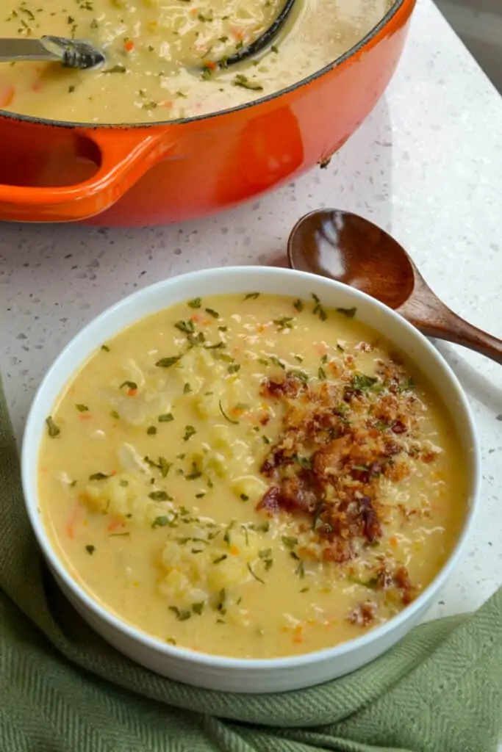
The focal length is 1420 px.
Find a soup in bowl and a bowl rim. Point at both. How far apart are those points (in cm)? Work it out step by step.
Soup in bowl: pixel (252, 478), depth ≈ 50.3 cm
Bowl rim: pixel (206, 656), depth ≈ 45.6 cm
Difference in the image plane ≈ 5.6 cm
Depth difference = 50.3 − 45.6 = 4.7 cm
Total distance = √(difference in the image plane² + depth difference²) = √(5.6² + 4.7²) = 7.3 cm
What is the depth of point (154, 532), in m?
0.490
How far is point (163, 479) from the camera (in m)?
0.503
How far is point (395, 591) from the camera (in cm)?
48.2
